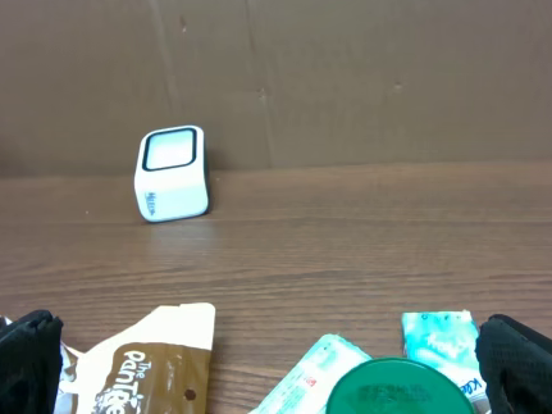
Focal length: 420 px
What distance lies between the packet @ (442,331) and the tips of the gripper?
The gap from the gripper tips to the packet @ (442,331) is around 9.1 inches.
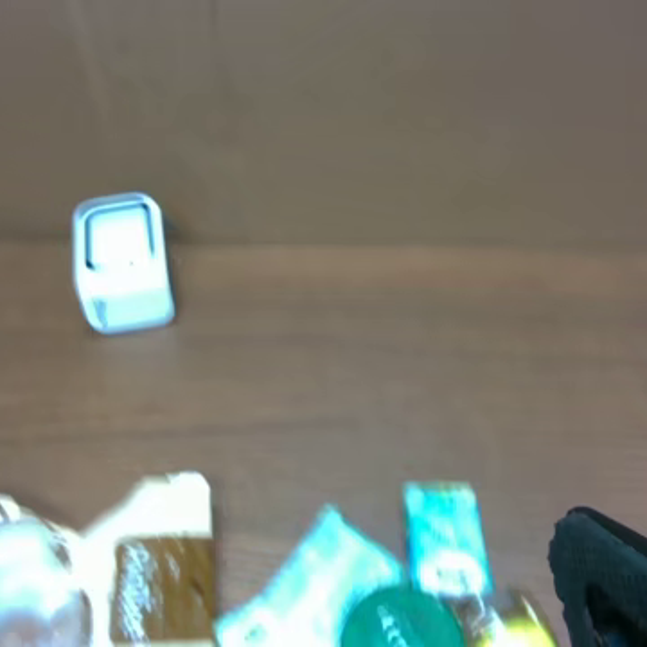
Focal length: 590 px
What distance lies between the teal packet @ (450,572) and the tips of the gripper?
The gap from the gripper tips to the teal packet @ (450,572) is around 12.7 inches.
